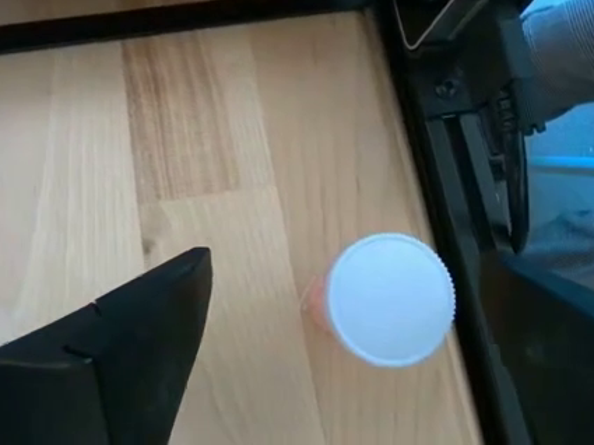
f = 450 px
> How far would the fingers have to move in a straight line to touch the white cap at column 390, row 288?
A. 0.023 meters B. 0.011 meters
A
